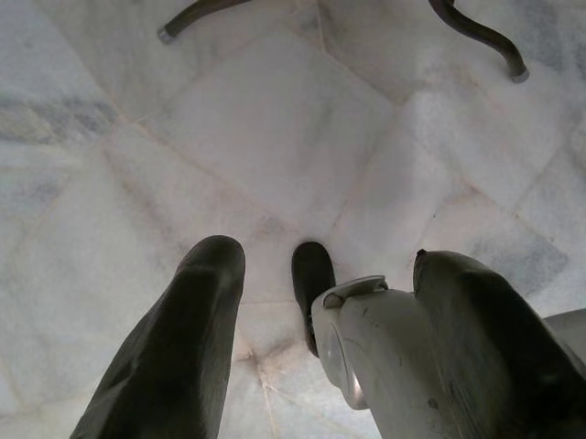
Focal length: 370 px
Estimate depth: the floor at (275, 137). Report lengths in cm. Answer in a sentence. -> The floor at (275, 137) lies at roughly 64.7cm from the camera.
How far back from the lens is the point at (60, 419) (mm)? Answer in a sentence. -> Looking through the camera, the point at (60, 419) is about 620mm away.
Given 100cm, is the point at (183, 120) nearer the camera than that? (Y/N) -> Y
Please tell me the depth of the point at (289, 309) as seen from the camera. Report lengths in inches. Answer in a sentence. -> From the lens, the point at (289, 309) is about 25.3in away.
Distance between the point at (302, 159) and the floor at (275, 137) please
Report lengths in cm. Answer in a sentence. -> The distance from the point at (302, 159) to the floor at (275, 137) is 6.1cm.
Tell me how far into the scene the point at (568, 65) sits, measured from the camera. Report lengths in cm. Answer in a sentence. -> The point at (568, 65) sits 68.5cm from the camera.
